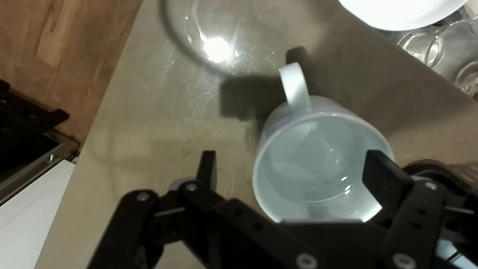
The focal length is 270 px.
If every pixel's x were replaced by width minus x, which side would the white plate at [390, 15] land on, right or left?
left
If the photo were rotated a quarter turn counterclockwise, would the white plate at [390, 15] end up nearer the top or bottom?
top
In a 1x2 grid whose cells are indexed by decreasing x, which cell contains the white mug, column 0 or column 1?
column 0
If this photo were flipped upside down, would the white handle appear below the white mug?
yes
